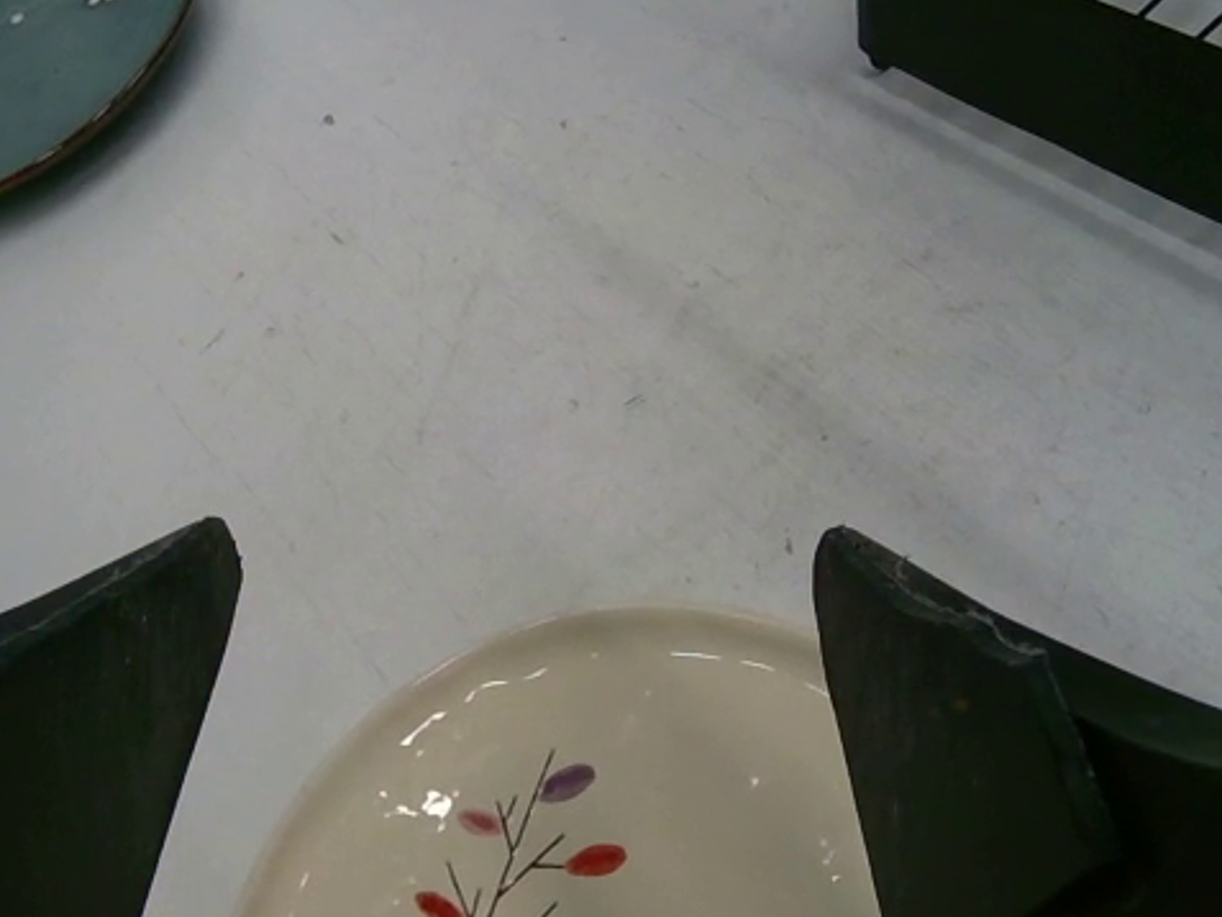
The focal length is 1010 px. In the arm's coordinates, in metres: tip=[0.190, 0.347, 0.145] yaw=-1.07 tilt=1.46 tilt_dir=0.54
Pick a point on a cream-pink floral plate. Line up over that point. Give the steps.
Cream-pink floral plate: at (590, 836)
Where the gripper would land: (679, 758)
Gap right in the image ≈ -0.023 m
Gap up in the image ≈ -0.017 m
Image right, in the arm's axes = (cos(yaw), sin(yaw)) = (cos(-1.07), sin(-1.07)) = (0.480, -0.877)
Image up, in the arm's axes = (-sin(yaw), cos(yaw)) = (0.877, 0.480)
Move = gap right * image right + gap up * image up = -0.023 * (0.480, -0.877) + (-0.017) * (0.877, 0.480) = (-0.026, 0.012) m
Target = tip + move = (0.190, 0.347) + (-0.026, 0.012) = (0.164, 0.359) m
Length of the move = sqrt((-0.026)^2 + 0.012^2) = 0.029 m
Already lined up (within 0.02 m)? 0.029 >= 0.02, so no
